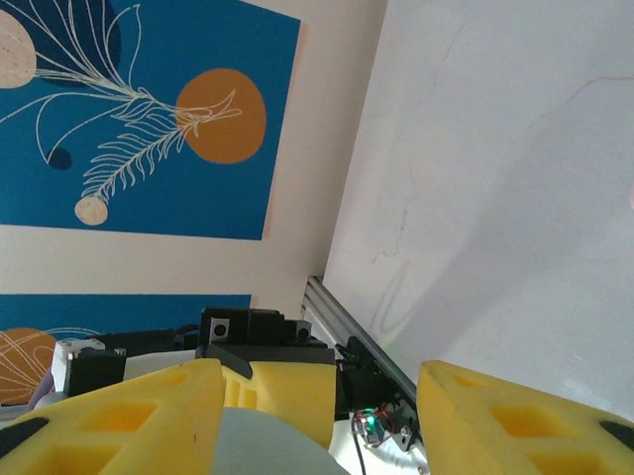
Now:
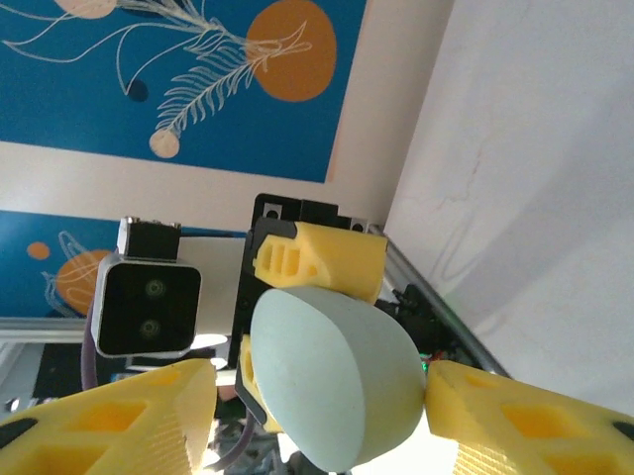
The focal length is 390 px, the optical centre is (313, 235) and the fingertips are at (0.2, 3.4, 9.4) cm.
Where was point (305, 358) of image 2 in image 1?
out of view
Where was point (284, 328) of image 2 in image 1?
out of view
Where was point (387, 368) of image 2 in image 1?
out of view
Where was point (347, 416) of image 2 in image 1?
out of view
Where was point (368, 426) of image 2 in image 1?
out of view
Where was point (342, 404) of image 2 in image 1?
out of view
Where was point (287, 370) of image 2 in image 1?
out of view
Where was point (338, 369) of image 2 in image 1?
out of view
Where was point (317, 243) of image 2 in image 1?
[274, 391]
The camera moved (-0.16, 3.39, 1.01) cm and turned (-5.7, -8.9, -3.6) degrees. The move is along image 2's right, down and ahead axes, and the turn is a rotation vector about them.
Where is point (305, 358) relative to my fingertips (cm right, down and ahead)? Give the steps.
Same point in image 1: out of view, so can't triangulate
Depth by eye ≈ 9.5 cm
Right of the camera = (x − centre x) × depth ÷ focal length = (305 − 313) × 9.5 ÷ 390 = -0.2 cm
Down from the camera = (y − centre y) × depth ÷ focal length = (358 − 235) × 9.5 ÷ 390 = 3.0 cm
Offset = (right, down, depth) − fingertips = (-0.2, 3.0, 9.5) − (0.2, 3.4, 9.4) = (-0.4, -0.4, 0.1) cm
Between the fingers? yes
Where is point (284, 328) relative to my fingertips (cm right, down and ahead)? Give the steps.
Same point in image 1: out of view, so can't triangulate
Depth by eye ≈ 10.5 cm
Right of the camera = (x − centre x) × depth ÷ focal length = (284 − 313) × 10.5 ÷ 390 = -0.8 cm
Down from the camera = (y − centre y) × depth ÷ focal length = (328 − 235) × 10.5 ÷ 390 = 2.5 cm
Offset = (right, down, depth) − fingertips = (-0.8, 2.5, 10.5) − (0.2, 3.4, 9.4) = (-1.0, -0.9, 1.1) cm
Between the fingers? maybe
